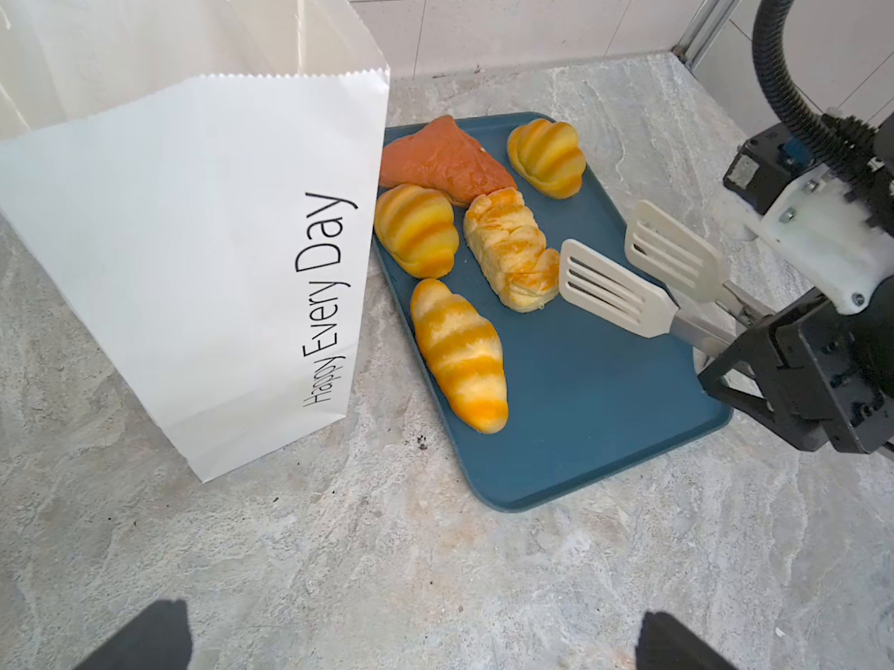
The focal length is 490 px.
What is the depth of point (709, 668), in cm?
7.4
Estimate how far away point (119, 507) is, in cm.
32.7
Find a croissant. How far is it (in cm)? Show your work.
Position in the image: (461, 346)
Opposite edges: (426, 279), (501, 428)
Size in the image = sqrt((501 - 426)^2 + (428 - 279)^2) = 167 px
Actual size: about 13.2 cm
Depth = focal length * actual size / size in the image = 490 * 13.2 / 167 = 38.7 cm
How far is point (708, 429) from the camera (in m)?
0.44
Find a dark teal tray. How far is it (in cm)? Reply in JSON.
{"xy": [606, 397], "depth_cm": 43.2}
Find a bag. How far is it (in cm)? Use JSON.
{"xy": [194, 203], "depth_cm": 15.2}
